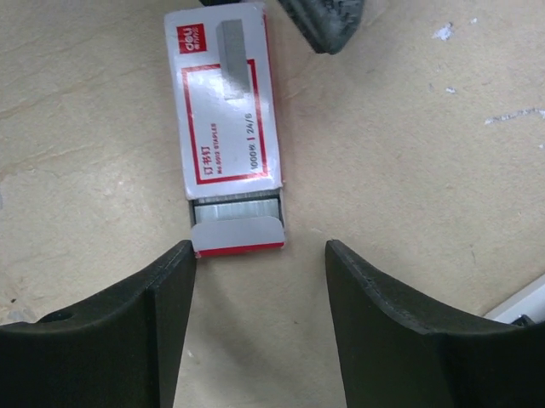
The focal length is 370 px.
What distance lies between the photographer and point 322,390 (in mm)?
157

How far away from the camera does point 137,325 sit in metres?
0.08

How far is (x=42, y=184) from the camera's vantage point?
0.15m

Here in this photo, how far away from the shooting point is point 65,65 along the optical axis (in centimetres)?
15.0

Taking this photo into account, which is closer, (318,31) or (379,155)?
(318,31)

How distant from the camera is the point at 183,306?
125 mm

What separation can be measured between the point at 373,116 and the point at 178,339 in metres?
0.11

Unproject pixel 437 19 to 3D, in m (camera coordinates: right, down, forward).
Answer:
(0.065, -0.073, 0.148)

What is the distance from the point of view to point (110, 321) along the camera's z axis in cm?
6.8

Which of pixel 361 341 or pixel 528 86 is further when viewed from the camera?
pixel 528 86

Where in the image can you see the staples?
(236, 208)

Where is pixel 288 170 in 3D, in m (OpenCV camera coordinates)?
(0.006, -0.014, 0.152)

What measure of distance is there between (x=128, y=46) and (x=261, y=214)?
88mm

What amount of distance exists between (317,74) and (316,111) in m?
0.01

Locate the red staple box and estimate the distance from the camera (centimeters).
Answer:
(227, 110), 14.1 centimeters

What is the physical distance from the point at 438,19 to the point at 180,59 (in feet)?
0.34

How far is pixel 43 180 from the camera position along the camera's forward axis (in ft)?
0.50

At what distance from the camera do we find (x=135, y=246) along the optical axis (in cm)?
15.4
